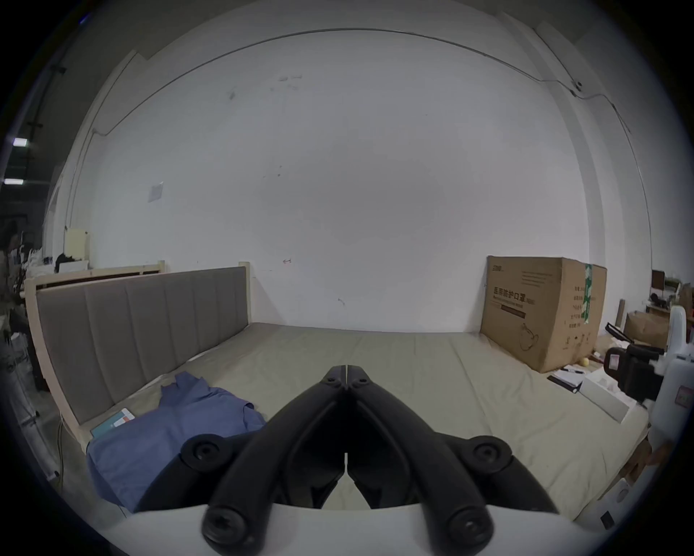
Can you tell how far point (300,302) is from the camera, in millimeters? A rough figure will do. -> 1200
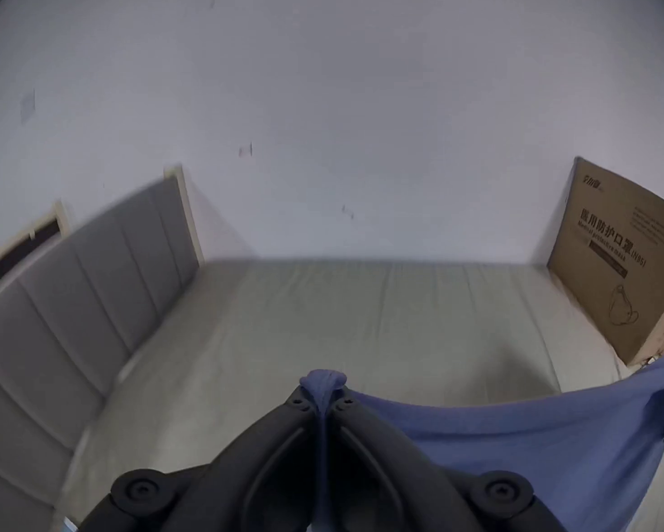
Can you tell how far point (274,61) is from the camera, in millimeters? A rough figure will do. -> 603
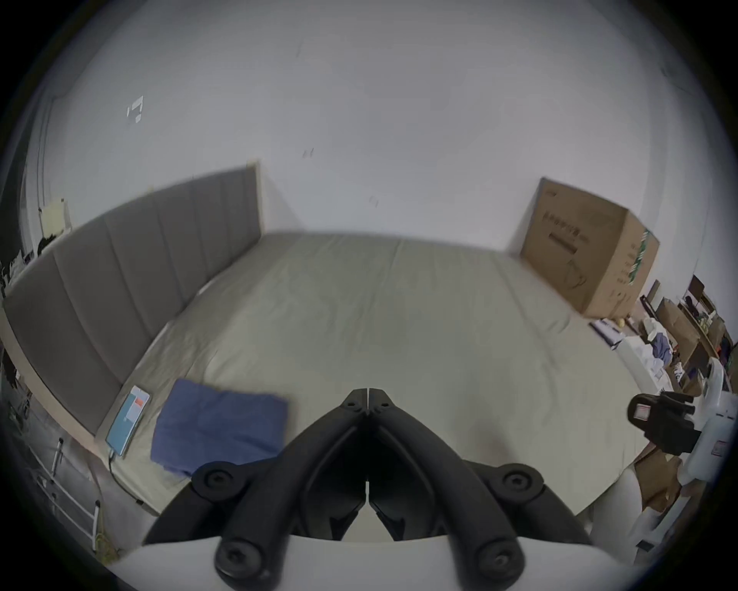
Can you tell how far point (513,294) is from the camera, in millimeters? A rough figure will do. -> 712
